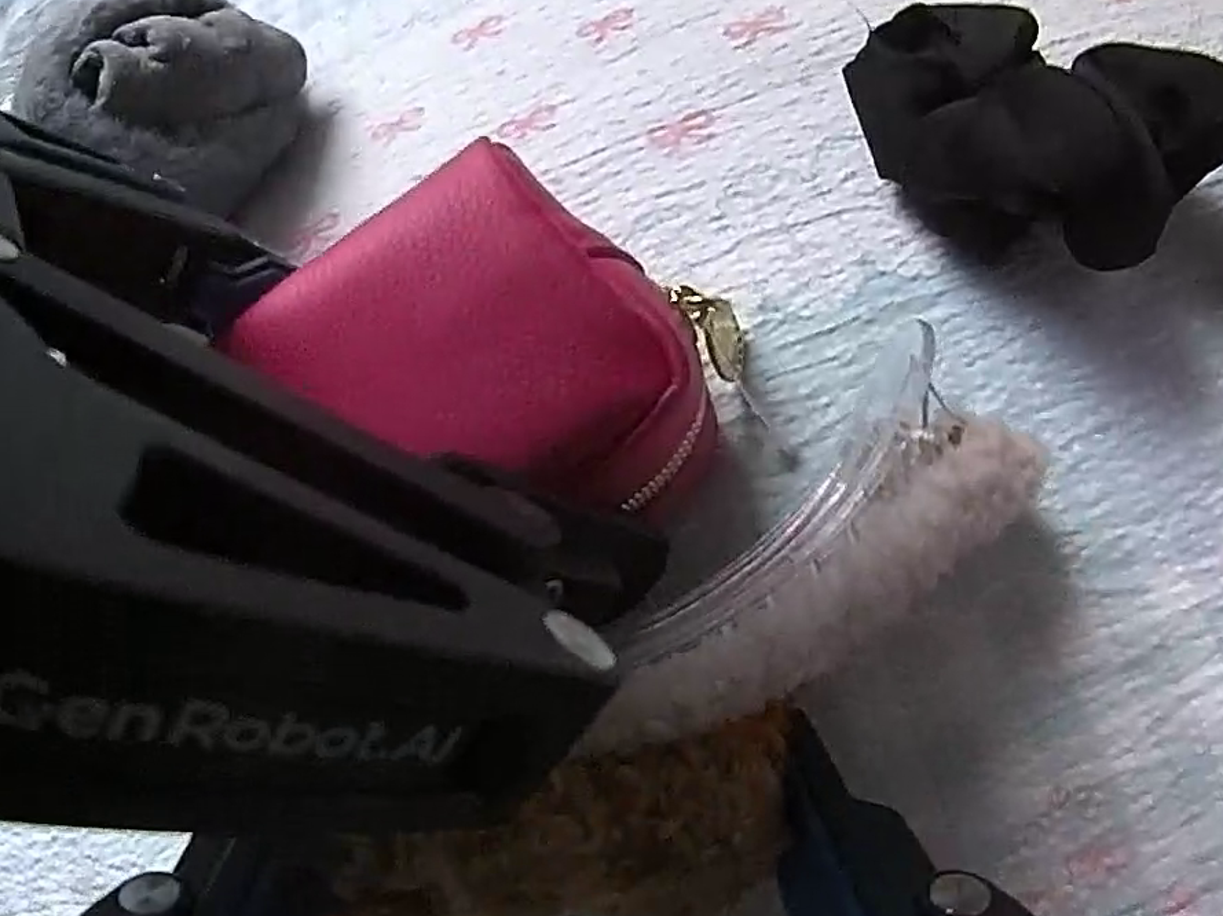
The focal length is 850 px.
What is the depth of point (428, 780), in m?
0.071
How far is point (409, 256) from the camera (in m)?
0.124
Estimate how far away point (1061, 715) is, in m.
0.106
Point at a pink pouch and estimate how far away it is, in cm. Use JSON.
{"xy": [472, 322], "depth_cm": 11.8}
